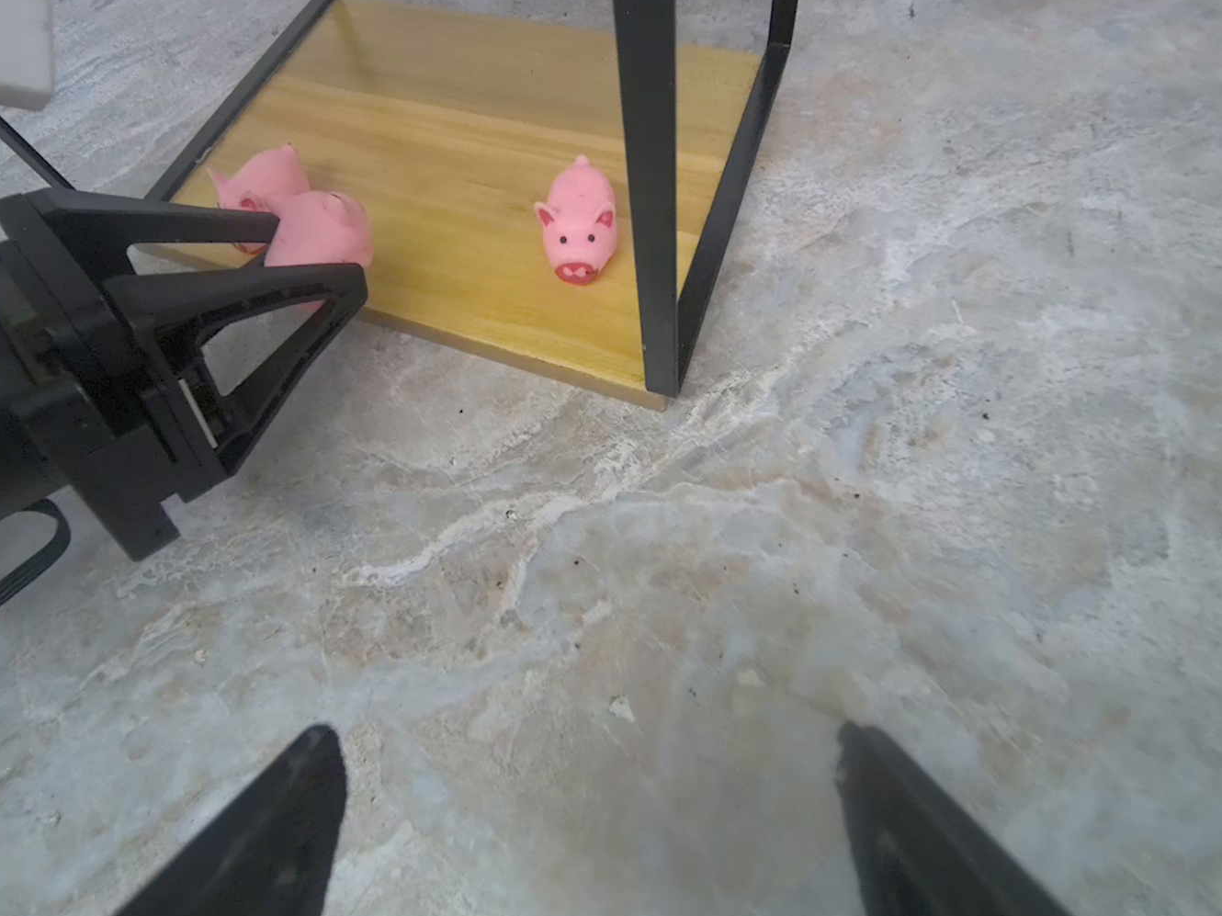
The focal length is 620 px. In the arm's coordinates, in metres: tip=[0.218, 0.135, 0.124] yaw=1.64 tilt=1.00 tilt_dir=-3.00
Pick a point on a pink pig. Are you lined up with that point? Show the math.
Pink pig: at (580, 233)
Going straight down, the gripper lands at: (627, 775)
Error right in the image ≈ -0.011 m
Error up in the image ≈ 0.177 m
Image right, in the arm's axes = (cos(yaw), sin(yaw)) = (cos(1.64), sin(1.64)) = (-0.069, 0.998)
Image up, in the arm's axes = (-sin(yaw), cos(yaw)) = (-0.998, -0.069)
Move = error right · image right + error up · image up = -0.011 · (-0.069, 0.998) + 0.177 · (-0.998, -0.069) = (-0.176, -0.023) m
Target = tip + move = (0.218, 0.135) + (-0.176, -0.023) = (0.042, 0.112) m
Distance to move = √((-0.176)² + (-0.023)²) = 0.177 m
Lined up (within 0.02 m)? 0.177 ≥ 0.02, so no
